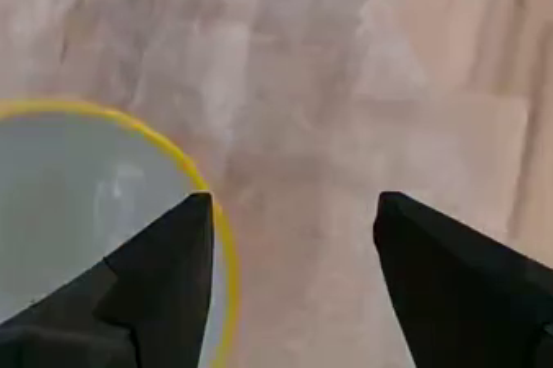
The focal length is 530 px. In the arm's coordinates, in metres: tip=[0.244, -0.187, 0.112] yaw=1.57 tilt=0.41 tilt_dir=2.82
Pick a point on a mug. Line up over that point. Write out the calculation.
Mug: pixel (20, 231)
Where the gripper would land: (240, 176)
Gap right in the picture ≈ -0.091 m
Gap up in the picture ≈ -0.022 m
Picture right, in the arm's axes = (cos(yaw), sin(yaw)) = (cos(1.57), sin(1.57)) = (0.001, 1.000)
Picture up, in the arm's axes = (-sin(yaw), cos(yaw)) = (-1.000, 0.001)
Move = gap right × picture right + gap up × picture up = -0.091 × (0.001, 1.000) + (-0.022) × (-1.000, 0.001) = (0.022, -0.091) m
Goal = tip + move = (0.244, -0.187) + (0.022, -0.091) = (0.266, -0.278) m
Distance to move = √(0.022² + (-0.091)²) = 0.094 m
Lined up already (within 0.02 m)? 0.094 ≥ 0.02, so no
